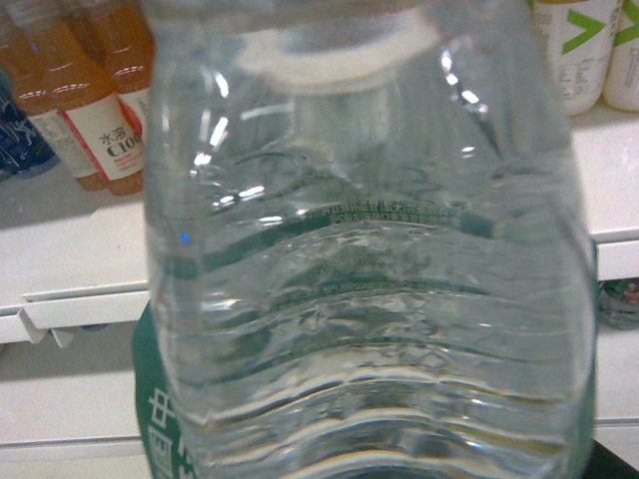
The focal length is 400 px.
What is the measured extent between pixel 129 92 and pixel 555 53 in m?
0.397

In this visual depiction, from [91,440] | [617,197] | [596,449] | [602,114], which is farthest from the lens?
[91,440]

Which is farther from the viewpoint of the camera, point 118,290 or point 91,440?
point 91,440

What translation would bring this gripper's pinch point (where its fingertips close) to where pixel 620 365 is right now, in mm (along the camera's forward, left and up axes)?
(398, -359, -123)

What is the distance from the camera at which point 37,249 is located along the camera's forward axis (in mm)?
425

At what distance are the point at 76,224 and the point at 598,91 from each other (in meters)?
0.549

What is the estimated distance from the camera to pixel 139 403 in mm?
94

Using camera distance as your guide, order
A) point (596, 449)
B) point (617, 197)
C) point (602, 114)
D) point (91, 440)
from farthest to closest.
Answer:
1. point (91, 440)
2. point (602, 114)
3. point (617, 197)
4. point (596, 449)

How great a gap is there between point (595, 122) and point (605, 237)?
16.2cm

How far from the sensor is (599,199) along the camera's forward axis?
285 mm

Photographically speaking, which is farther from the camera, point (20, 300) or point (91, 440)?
point (91, 440)

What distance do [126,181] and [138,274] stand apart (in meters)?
0.165

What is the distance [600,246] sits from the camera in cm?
26.0

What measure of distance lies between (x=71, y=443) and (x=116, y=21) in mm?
581

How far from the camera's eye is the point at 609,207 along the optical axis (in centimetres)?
27.8

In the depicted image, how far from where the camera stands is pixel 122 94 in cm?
39.9

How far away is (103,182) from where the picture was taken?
1.604ft

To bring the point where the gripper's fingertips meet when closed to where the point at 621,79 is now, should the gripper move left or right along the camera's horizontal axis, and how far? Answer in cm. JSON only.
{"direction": "right", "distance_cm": 24.8}

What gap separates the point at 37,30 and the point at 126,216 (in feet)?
0.612

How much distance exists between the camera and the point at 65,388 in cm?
66.7

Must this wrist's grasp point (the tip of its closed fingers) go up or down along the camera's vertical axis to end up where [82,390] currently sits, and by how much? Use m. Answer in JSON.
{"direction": "down", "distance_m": 0.209}

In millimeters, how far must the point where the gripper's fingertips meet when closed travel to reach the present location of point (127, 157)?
421

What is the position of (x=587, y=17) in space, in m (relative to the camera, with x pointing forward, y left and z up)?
(0.315, -0.206, 0.186)

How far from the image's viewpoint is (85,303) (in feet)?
1.103

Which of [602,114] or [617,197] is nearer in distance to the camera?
[617,197]

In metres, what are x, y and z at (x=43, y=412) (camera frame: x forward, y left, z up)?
(0.642, 0.460, -0.263)

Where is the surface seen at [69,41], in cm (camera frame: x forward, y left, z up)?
(37.7, 24.6, 20.0)
